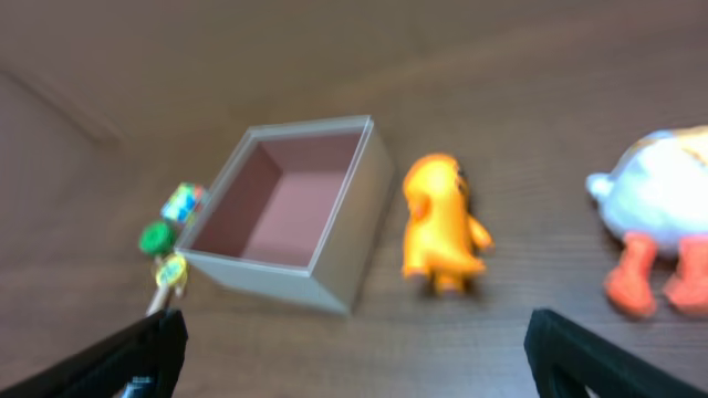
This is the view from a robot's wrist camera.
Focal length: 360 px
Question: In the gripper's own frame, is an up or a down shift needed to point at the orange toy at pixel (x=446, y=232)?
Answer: Shift down.

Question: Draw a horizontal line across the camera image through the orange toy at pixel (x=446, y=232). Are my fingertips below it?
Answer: Yes.

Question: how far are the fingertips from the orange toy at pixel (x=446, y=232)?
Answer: Something like 0.236m.

